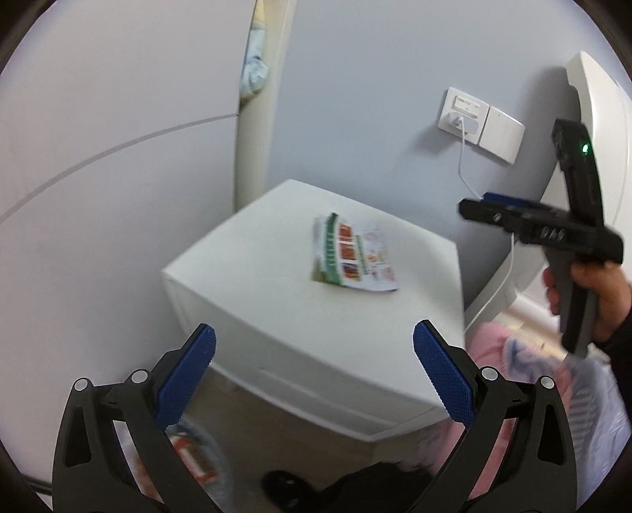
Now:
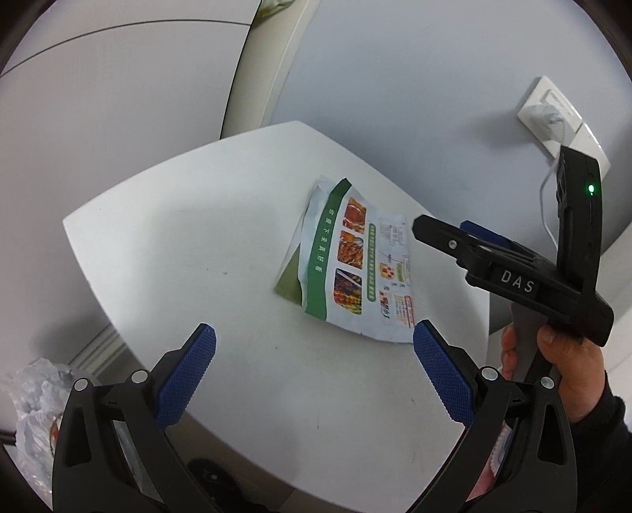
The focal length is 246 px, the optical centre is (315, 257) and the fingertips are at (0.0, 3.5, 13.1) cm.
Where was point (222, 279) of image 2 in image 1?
[281, 279]
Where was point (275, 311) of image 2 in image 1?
[315, 288]
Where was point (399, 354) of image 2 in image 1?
[389, 296]
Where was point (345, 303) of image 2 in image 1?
[351, 277]
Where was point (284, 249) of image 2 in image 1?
[309, 259]
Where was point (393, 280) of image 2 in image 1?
[377, 262]
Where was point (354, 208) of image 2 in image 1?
[343, 229]
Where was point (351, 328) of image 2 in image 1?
[358, 287]
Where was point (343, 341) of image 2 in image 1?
[355, 295]
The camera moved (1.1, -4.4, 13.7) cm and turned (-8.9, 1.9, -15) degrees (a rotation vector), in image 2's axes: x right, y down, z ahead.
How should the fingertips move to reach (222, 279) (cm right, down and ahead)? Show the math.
Match in image 1: (281, 279)
Lens distortion: too large to triangulate
Estimated depth ≈ 14.8 cm
Right of the camera ≈ -5.9 cm
Down from the camera ≈ 1.4 cm
From the fingertips = (right, down, depth) − fingertips = (-5.9, 1.4, 14.8) − (0.0, 3.5, 13.1) = (-5.9, -2.1, 1.7) cm
Between the fingers? no
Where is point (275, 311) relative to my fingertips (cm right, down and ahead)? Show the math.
Match in image 1: (315, 288)
Lens distortion: small
With the camera's turn undone = (315, 288) rotated by (8.9, -1.9, 15) degrees = (304, 248)
Shift in y = 248 − 311 = -63 px
Pixels from centre = 248 − 257 = -9 px
Depth = (focal length × move down − pixels from centre × move ahead) ÷ shift = (246 × (-4.4) − (-9) × 13.7) ÷ (-63) = (-1082.4 − (-123.3)) ÷ (-63) = -959.1 ÷ (-63) = 15.2 cm
Right of the camera ≈ -2.5 cm
Down from the camera ≈ 3.5 cm
From the fingertips = (right, down, depth) − fingertips = (-2.5, 3.5, 15.2) − (0.0, 3.5, 13.1) = (-2.5, 0.0, 2.1) cm
Between the fingers? no
